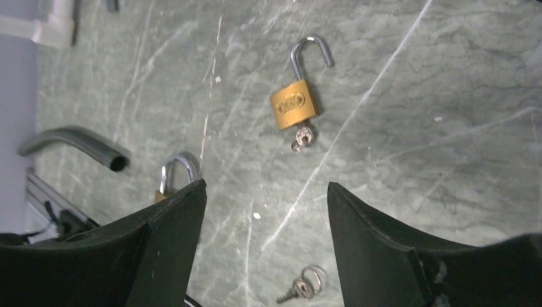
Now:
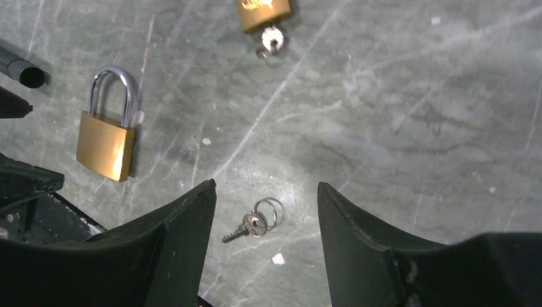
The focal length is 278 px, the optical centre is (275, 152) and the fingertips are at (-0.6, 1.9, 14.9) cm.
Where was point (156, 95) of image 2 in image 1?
[213, 177]
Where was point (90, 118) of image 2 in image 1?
[162, 195]
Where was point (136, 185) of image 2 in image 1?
[200, 250]
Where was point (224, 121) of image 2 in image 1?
[269, 199]
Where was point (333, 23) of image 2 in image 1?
[353, 121]
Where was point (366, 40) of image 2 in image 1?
[381, 134]
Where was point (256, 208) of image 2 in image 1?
[303, 274]
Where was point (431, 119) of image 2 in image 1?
[447, 201]
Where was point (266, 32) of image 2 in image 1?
[298, 130]
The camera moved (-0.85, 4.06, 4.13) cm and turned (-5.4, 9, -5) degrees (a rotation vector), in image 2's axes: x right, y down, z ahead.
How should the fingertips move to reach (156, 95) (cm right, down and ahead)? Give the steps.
In image 1: (213, 177)
Lens distortion: small
With the camera's turn undone = (213, 177) rotated by (5.4, -9, 5) degrees = (164, 144)
Shift in y = 144 - 95 = 49 px
Pixels from centre = 144 - 152 = -8 px
Depth = (focal length * move down - pixels from centre * move ahead) / shift = (278 * 4.06 - (-8) * 4.13) / 49 = (1128.68 - (-33.04)) / 49 = 1161.72 / 49 = 23.7 cm
Right of the camera ~ -10.3 cm
Down from the camera ~ -4.8 cm
Offset = (right, down, depth) - fingertips = (-10.3, -4.8, 23.7) - (-0.6, 1.9, 14.9) = (-9.7, -6.7, 8.8) cm
Would the fingertips close on that exact spot? no
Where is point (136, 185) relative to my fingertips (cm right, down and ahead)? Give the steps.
In image 1: (200, 250)
Lens distortion: small
With the camera's turn undone = (200, 250) rotated by (5.4, -9, 5) degrees = (146, 217)
Shift in y = 217 - 185 = 32 px
Pixels from centre = 217 - 152 = 65 px
Depth = (focal length * move down - pixels from centre * move ahead) / shift = (278 * 4.06 - 65 * 4.13) / 32 = (1128.68 - 268.45) / 32 = 860.23 / 32 = 26.9 cm
Right of the camera ~ -13.6 cm
Down from the camera ~ 3.2 cm
Offset = (right, down, depth) - fingertips = (-13.6, 3.2, 26.9) - (-0.6, 1.9, 14.9) = (-13.0, 1.3, 12.0) cm
Would the fingertips close on that exact spot? no
